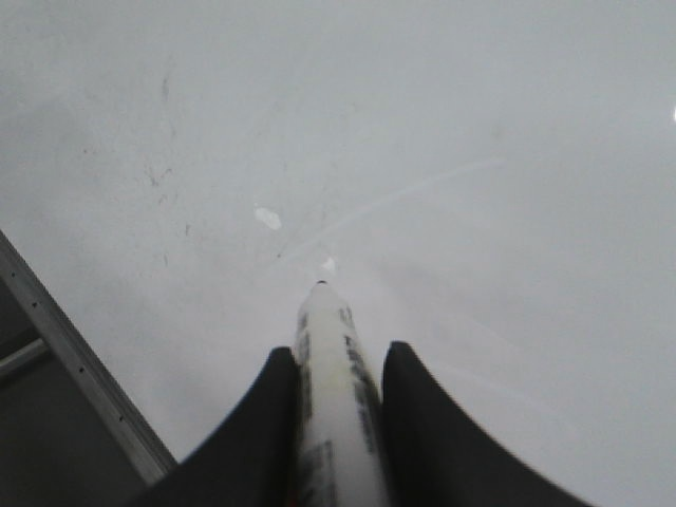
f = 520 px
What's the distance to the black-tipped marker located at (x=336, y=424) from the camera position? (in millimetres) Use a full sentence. Along the camera's viewing axis, the black-tipped marker located at (x=336, y=424) is 86 millimetres out.
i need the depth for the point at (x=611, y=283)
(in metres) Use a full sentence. Relative to the camera, the point at (x=611, y=283) sits at a depth of 0.179 metres.
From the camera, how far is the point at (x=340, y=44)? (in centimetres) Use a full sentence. In camera coordinates, the point at (x=340, y=44) has a depth of 24.6 centimetres.
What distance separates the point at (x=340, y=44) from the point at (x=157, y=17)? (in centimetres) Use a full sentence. The distance separating the point at (x=340, y=44) and the point at (x=157, y=17) is roughly 13.5 centimetres.
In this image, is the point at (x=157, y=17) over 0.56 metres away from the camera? No.
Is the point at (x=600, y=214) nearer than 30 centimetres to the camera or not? Yes.
